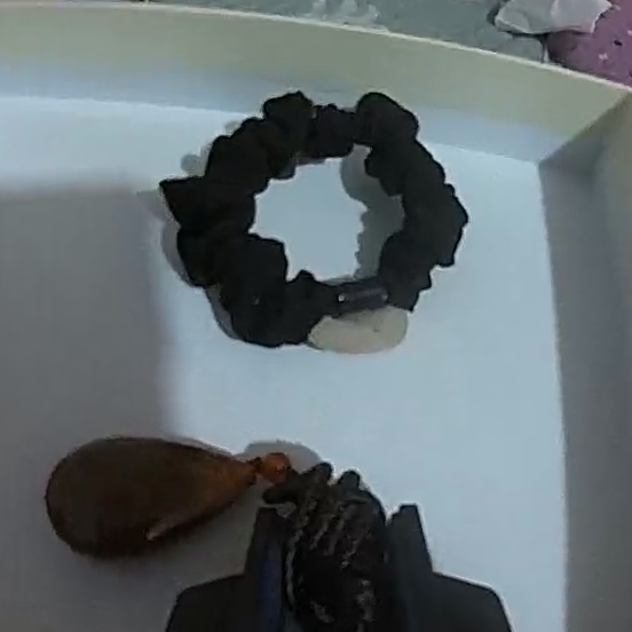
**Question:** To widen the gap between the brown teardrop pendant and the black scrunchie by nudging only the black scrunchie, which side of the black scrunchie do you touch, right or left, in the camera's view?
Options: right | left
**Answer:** left

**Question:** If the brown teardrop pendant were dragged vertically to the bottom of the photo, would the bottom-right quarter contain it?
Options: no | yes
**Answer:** no

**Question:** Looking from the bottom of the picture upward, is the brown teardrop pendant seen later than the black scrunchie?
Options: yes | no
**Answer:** no

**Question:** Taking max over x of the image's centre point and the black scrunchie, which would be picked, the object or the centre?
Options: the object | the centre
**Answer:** the object

